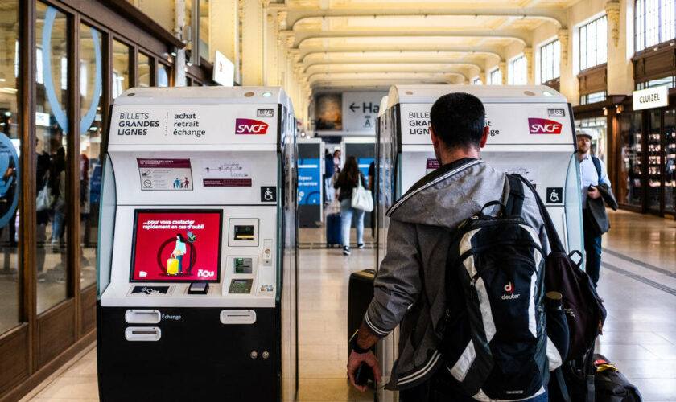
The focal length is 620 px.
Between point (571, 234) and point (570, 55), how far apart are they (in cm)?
1846

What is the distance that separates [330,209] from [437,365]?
51.3ft

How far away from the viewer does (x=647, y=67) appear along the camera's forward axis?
49.7 ft

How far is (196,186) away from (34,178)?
157cm

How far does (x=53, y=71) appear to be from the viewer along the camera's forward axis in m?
4.54

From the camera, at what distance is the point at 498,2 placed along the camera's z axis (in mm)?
18859

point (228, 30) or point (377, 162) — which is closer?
point (377, 162)

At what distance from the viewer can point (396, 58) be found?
26906 mm

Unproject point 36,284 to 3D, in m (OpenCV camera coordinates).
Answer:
(-1.96, 0.54, 4.00)

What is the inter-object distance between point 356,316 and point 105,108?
3142 millimetres

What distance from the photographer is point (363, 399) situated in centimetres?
380

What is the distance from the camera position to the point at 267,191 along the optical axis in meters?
3.04

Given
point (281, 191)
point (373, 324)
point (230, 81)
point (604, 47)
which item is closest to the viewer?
point (373, 324)

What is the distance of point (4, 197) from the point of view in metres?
3.76

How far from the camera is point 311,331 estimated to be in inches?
206

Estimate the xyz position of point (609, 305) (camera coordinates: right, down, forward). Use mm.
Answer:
(2737, 1050, 6211)

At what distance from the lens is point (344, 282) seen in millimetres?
7383

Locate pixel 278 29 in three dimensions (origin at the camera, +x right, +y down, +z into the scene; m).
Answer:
(-1.75, -5.01, 17.97)

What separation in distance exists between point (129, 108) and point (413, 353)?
1.90m

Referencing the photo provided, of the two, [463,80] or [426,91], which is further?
[463,80]

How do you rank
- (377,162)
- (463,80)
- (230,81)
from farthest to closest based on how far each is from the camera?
(463,80) > (230,81) > (377,162)

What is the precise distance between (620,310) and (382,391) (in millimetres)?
3498

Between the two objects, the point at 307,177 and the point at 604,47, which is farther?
the point at 604,47
